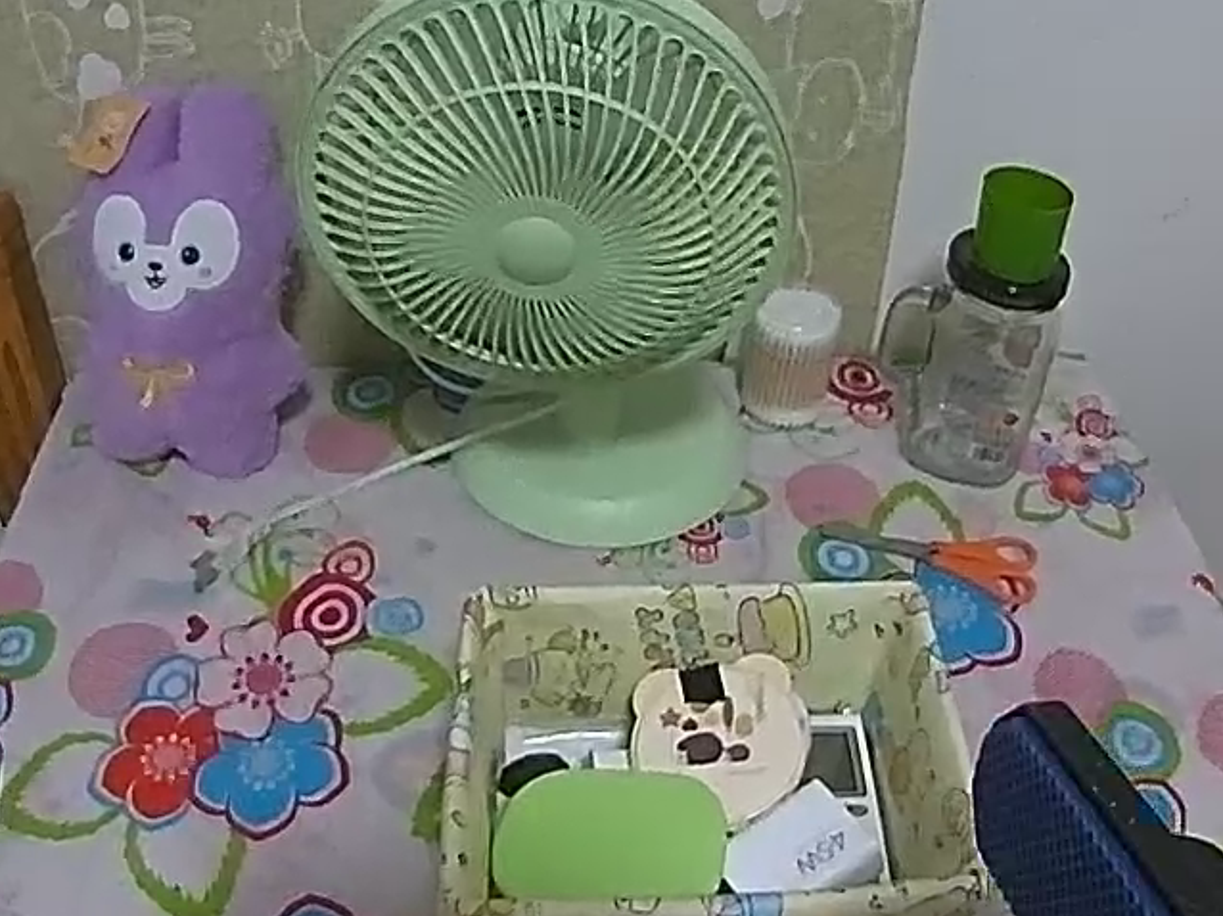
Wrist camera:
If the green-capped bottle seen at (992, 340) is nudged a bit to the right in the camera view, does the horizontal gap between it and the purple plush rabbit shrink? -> no
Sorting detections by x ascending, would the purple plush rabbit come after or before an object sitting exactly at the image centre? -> before
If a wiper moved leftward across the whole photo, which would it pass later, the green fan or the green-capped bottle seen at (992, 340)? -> the green fan
